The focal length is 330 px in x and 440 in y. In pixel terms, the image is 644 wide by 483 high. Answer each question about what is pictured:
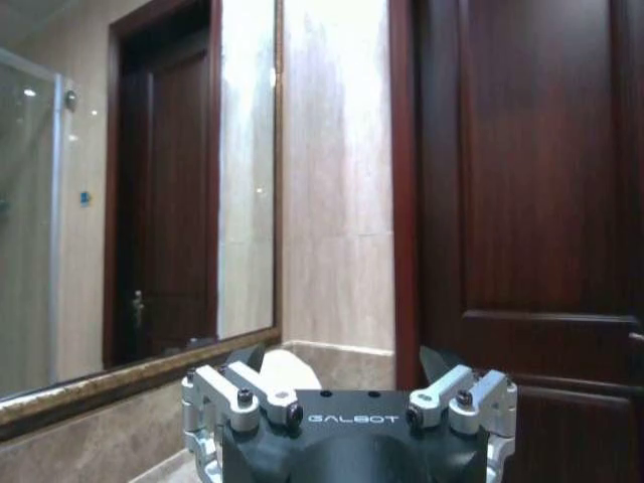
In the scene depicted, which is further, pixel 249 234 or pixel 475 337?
pixel 249 234

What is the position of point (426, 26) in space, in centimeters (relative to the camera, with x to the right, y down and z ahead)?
(34.0, -56.0, 111.0)

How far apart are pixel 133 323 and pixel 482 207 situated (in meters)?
1.59

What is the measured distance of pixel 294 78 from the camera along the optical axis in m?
1.23

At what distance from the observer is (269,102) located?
1267 millimetres

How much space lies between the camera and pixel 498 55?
1014 mm

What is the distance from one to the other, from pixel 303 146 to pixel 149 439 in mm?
831

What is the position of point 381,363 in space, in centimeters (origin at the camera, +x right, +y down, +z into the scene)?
(17.2, 27.8, 101.9)

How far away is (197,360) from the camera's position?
29.26 inches

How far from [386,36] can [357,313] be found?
69.2 centimetres

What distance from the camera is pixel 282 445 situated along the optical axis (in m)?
0.11

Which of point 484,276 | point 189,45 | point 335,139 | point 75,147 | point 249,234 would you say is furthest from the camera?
point 75,147

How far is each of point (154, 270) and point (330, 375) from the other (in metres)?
0.99

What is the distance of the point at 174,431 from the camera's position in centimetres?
69.2

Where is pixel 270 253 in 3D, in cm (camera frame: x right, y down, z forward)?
(-21.2, 2.2, 122.7)

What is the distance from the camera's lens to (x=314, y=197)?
1163 millimetres

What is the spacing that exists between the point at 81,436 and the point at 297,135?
914 mm

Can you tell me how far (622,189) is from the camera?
0.87 metres

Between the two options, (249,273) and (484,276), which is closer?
(484,276)

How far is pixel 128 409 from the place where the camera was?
605 millimetres

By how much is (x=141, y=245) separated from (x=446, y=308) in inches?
55.81

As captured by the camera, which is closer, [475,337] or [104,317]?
[475,337]

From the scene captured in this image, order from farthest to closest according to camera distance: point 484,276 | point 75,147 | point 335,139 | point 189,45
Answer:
point 75,147 > point 189,45 > point 335,139 > point 484,276
